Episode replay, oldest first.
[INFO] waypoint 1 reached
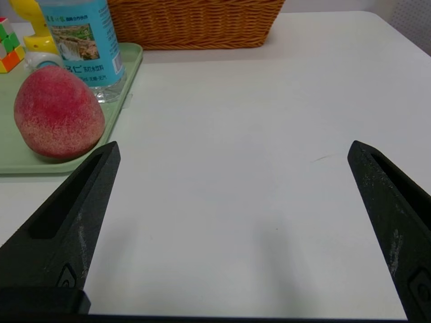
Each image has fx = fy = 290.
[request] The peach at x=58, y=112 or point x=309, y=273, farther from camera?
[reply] The peach at x=58, y=112
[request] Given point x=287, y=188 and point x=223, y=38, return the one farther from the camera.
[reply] Point x=223, y=38
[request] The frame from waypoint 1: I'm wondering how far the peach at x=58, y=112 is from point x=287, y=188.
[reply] 18.2cm
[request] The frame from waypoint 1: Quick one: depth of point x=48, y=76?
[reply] 22.2cm
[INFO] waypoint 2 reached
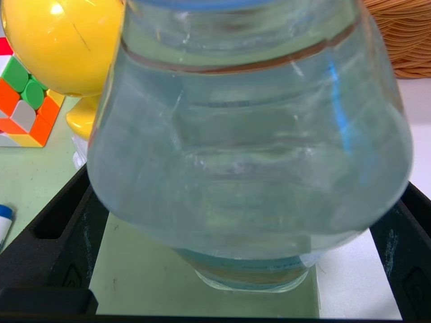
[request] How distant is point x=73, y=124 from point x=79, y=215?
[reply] 8.6cm
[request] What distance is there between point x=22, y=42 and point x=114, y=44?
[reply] 3.3cm
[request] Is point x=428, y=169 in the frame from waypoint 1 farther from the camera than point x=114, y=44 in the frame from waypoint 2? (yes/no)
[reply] Yes
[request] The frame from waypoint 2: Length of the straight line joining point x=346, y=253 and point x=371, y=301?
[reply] 2.5cm
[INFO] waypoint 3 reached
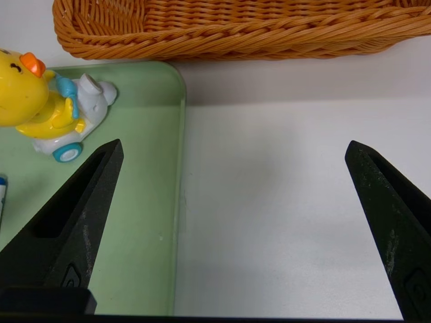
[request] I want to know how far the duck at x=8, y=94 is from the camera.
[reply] 18.2cm
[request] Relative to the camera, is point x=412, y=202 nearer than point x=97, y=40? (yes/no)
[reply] Yes
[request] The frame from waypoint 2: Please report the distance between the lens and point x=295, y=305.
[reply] 14.9cm
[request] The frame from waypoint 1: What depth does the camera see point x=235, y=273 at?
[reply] 17.0cm
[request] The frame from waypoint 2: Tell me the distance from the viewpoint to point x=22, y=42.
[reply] 10.7cm
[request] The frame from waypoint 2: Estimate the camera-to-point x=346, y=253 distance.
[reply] 16.1cm
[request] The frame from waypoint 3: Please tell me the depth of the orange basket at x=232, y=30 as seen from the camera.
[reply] 18.2cm
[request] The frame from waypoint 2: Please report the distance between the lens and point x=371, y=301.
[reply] 14.8cm
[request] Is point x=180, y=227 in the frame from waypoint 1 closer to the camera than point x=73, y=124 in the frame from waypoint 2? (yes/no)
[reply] No
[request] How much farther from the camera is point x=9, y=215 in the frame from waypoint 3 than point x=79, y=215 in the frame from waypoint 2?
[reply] 19.5cm
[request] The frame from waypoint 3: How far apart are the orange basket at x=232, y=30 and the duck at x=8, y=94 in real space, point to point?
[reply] 14.8cm
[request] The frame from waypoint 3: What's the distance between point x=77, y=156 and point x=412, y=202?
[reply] 26.8cm
